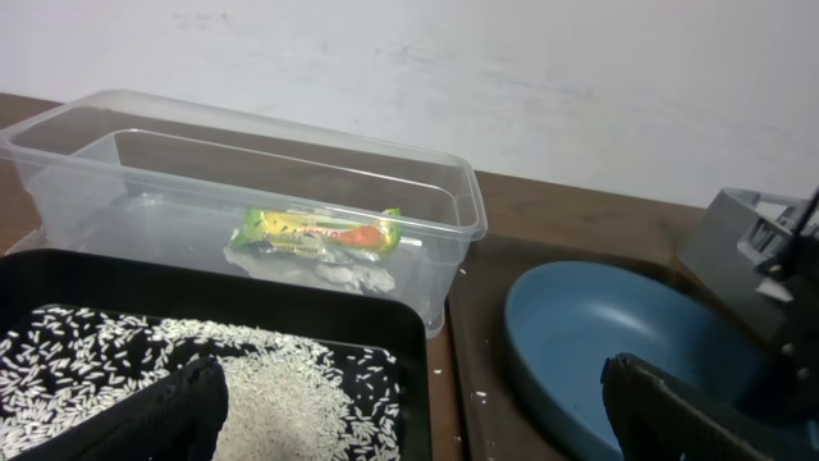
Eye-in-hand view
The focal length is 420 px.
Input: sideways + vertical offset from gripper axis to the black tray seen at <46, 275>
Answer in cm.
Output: left: 23.9, down: 7.3
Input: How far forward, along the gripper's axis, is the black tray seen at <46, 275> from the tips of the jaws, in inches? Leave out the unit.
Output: 6.2
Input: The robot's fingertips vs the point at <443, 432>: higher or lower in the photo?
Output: higher
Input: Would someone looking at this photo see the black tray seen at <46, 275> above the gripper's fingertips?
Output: yes
